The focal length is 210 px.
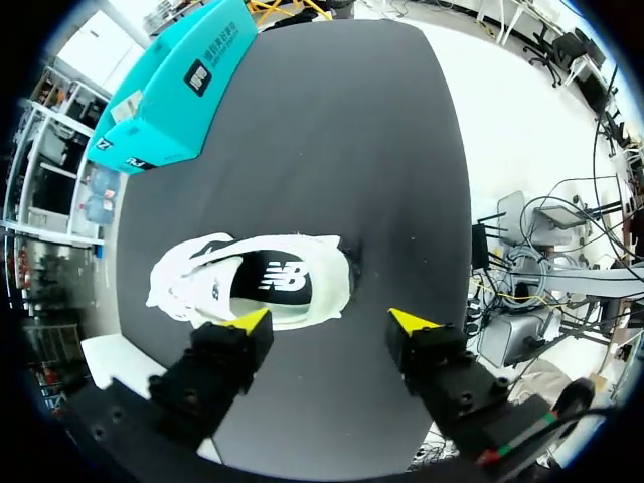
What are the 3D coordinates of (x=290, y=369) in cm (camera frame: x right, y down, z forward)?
(-4.8, 17.5, 23.8)

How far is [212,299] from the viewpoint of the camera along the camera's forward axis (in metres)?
0.17

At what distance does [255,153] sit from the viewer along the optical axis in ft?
0.91

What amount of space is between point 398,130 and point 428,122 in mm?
50

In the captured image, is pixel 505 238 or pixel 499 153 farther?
pixel 499 153

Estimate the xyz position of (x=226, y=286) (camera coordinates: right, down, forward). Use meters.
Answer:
(-0.084, 0.041, 0.161)

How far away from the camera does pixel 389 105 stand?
10.02 inches

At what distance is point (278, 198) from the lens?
0.26 metres

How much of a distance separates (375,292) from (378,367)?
10.1cm

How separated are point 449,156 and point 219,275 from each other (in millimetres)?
302

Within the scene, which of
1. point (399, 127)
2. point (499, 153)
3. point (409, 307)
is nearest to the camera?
point (409, 307)

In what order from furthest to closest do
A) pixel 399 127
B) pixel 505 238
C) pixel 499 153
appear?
pixel 499 153
pixel 505 238
pixel 399 127

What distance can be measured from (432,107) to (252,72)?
1.096 ft

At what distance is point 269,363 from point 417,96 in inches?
17.47

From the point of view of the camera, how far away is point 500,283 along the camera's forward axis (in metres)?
0.71

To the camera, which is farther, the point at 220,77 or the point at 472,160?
the point at 472,160

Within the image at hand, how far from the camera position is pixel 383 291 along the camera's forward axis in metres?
0.23

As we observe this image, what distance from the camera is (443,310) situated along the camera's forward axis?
0.718 ft

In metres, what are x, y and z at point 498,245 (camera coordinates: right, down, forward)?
(0.802, 0.037, 0.750)

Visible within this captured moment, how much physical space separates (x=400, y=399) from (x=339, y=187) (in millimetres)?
296

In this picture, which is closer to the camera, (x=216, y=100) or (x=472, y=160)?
(x=216, y=100)

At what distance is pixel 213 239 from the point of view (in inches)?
10.16

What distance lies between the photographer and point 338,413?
0.22 m
